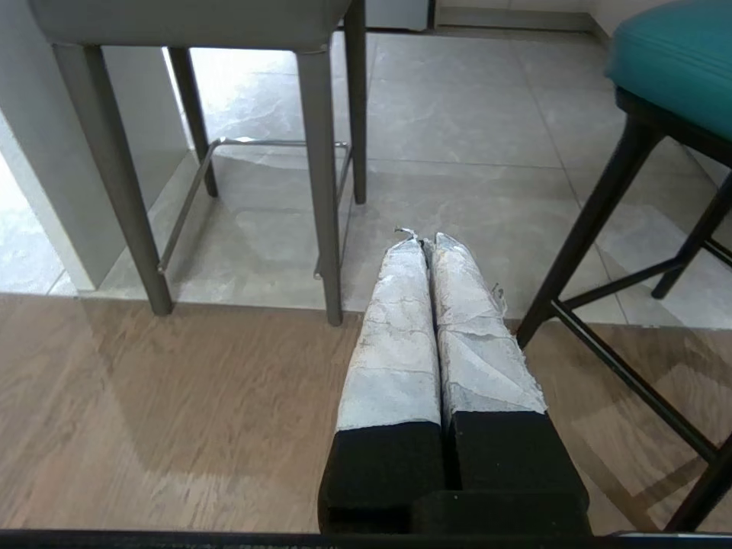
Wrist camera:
Seen from the camera, the point at (298, 276) lies at a depth of 1.1 m.
Seen from the camera, the point at (700, 367) lies at a depth of 0.9 m.
Seen from the camera, the point at (439, 171) lies at a depth of 1.4 m.
Seen from the camera, the point at (630, 526) lies at a depth of 0.7 m.
Seen from the camera, the point at (572, 106) lies at a depth of 1.7 m.
Seen from the camera, the point at (676, 150) lies at a depth of 1.5 m.
The point at (708, 182) is at a depth of 1.4 m.
Between the point at (298, 276) and the point at (700, 367), the distance is 0.8 m.
